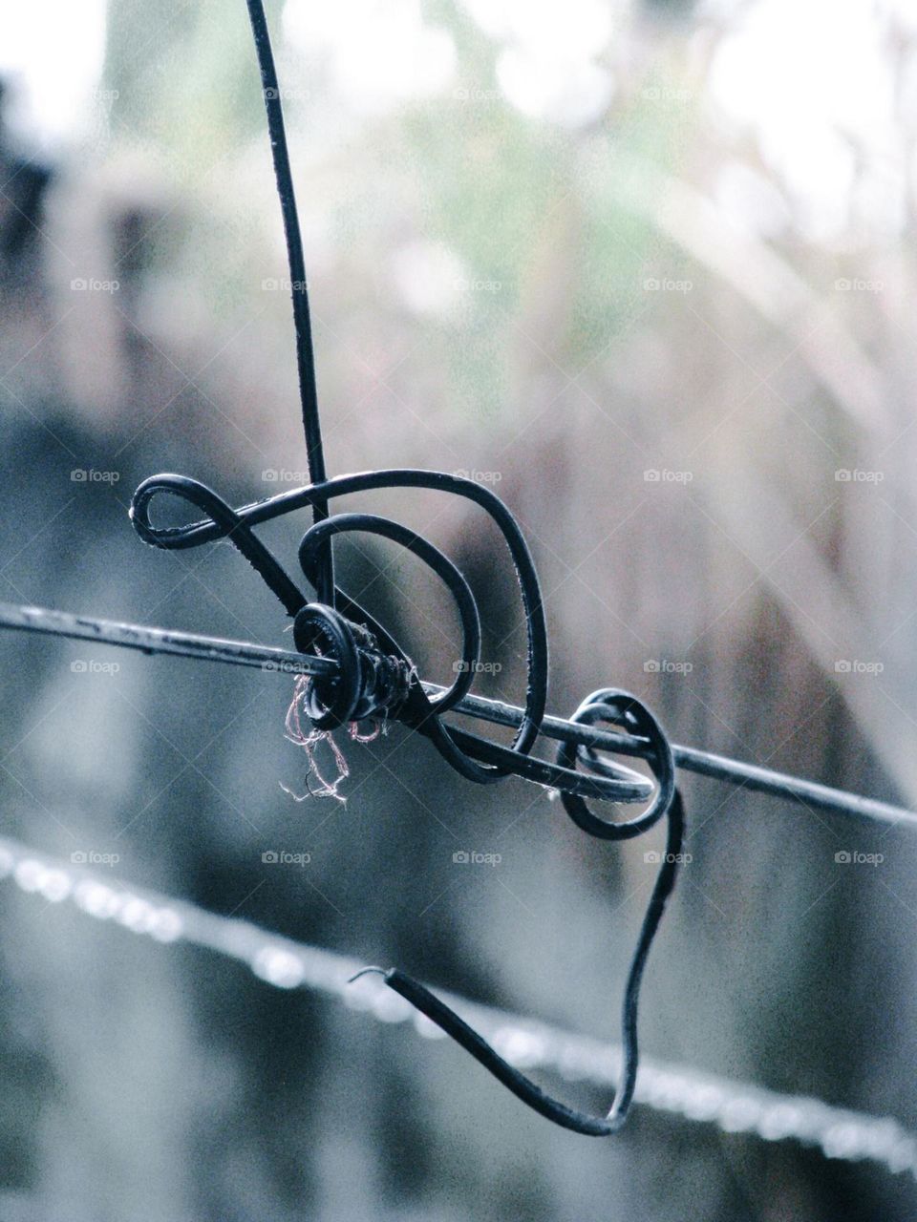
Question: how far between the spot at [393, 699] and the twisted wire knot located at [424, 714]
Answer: It's about 0.4 centimetres.

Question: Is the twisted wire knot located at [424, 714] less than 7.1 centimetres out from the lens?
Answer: no

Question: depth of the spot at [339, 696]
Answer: 14.2 centimetres, roughly.

